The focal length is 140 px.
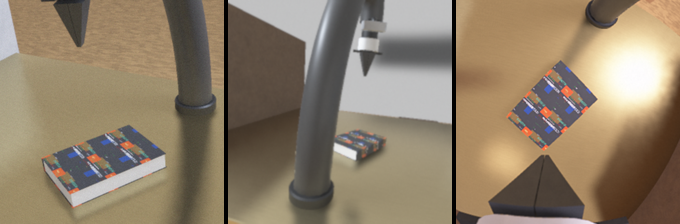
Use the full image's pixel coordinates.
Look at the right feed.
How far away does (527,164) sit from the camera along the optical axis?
1.297 feet

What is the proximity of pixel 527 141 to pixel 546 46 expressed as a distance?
0.842 ft

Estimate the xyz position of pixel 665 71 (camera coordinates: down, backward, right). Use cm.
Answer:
(-12.9, -38.4, 31.8)

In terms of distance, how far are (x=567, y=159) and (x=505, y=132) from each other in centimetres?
19.1

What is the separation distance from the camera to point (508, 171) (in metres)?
0.394

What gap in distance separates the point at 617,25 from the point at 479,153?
55.3 cm

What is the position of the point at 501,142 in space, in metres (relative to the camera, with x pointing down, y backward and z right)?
(0.087, -0.372, -0.188)

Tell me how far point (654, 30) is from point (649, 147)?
387 millimetres

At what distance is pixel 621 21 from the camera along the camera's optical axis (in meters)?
0.338

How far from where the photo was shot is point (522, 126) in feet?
1.111

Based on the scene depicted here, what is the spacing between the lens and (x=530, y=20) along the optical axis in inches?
12.29

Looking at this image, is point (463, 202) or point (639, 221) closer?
point (463, 202)

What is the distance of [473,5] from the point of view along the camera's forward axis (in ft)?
0.900

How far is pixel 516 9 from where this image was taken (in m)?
0.300

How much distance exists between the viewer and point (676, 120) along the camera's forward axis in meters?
0.429

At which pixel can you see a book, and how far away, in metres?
(552, 105), 0.336 metres
